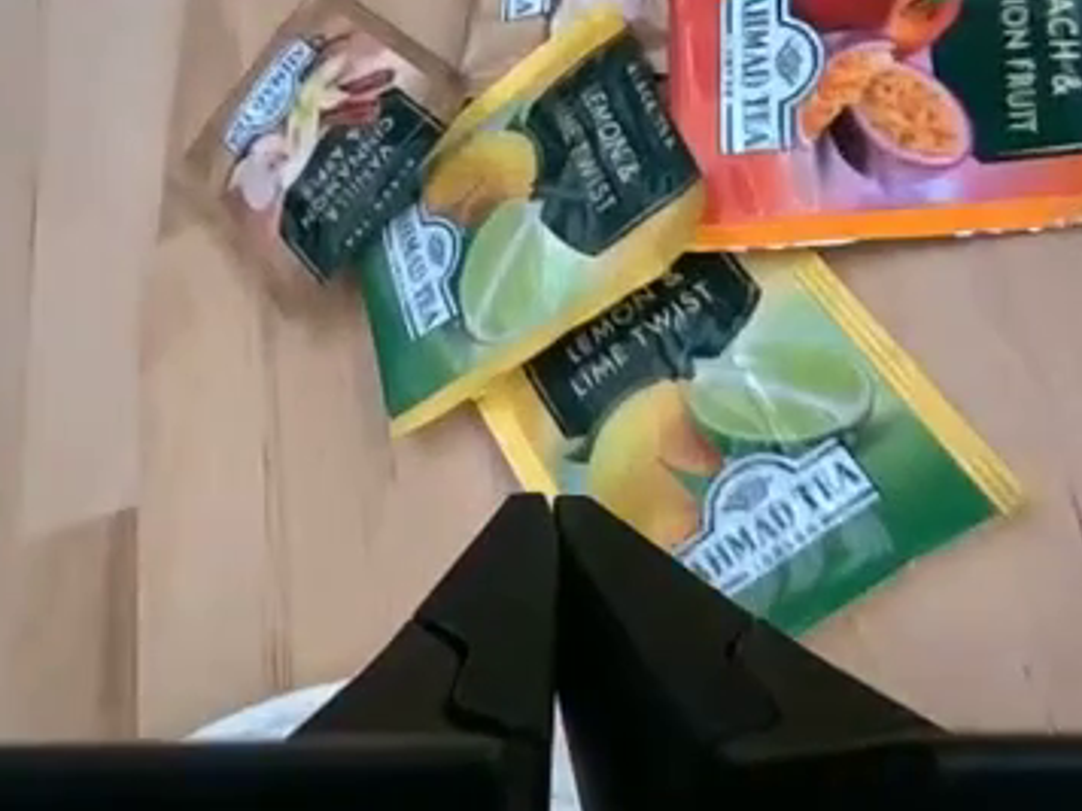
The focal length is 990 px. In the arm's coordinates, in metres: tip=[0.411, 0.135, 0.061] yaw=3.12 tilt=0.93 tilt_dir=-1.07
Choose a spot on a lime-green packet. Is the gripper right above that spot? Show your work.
Lime-green packet: at (752, 432)
Going straight down, the gripper lands at: (751, 604)
Gap right in the picture ≈ 0.005 m
Gap up in the picture ≈ 0.026 m
Picture right, in the arm's axes = (cos(yaw), sin(yaw)) = (cos(3.12), sin(3.12)) = (-1.000, 0.022)
Picture up, in the arm's axes = (-sin(yaw), cos(yaw)) = (-0.022, -1.000)
Move = gap right · picture right + gap up · picture up = 0.005 · (-1.000, 0.022) + 0.026 · (-0.022, -1.000) = (-0.006, -0.026) m
New position = tip + move = (0.411, 0.135) + (-0.006, -0.026) = (0.405, 0.109) m
Length of the move = √((-0.006)² + (-0.026)²) = 0.027 m
Lined up (within 0.02 m)? 0.027 ≥ 0.02, so no
